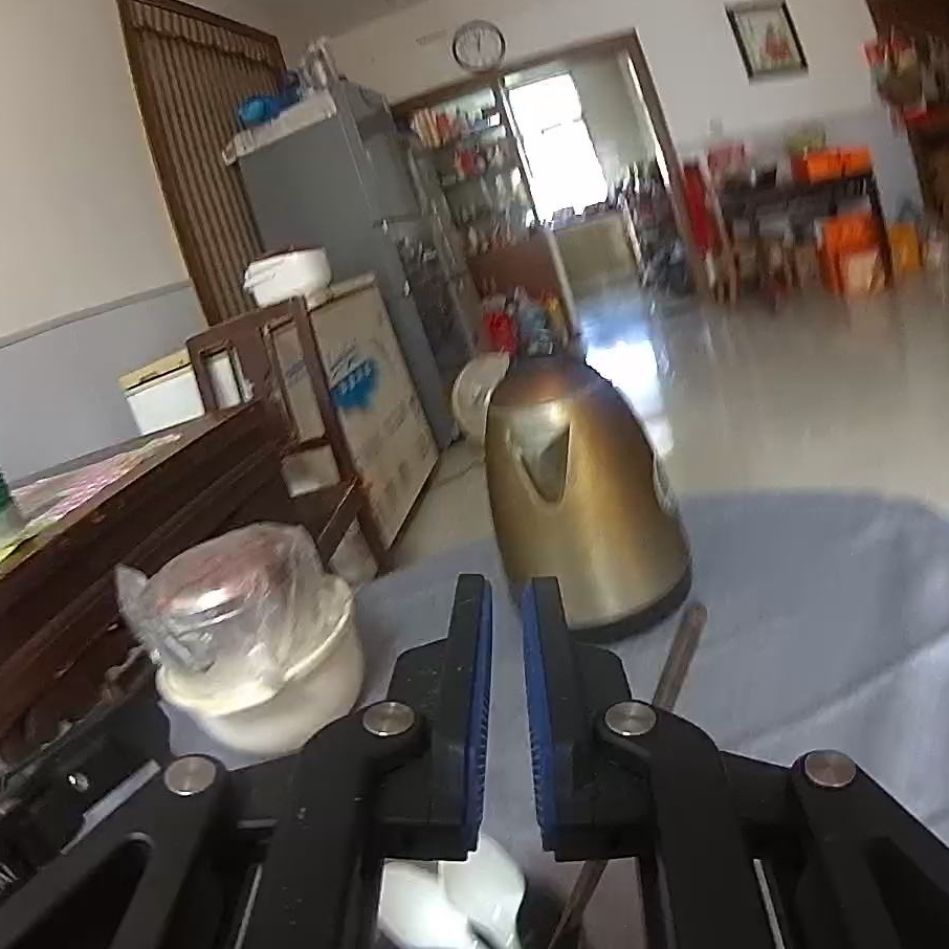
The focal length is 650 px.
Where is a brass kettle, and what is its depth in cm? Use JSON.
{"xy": [585, 513], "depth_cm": 45.3}
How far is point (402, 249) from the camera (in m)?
2.88
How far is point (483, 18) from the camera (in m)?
3.83
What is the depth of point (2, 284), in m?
1.40
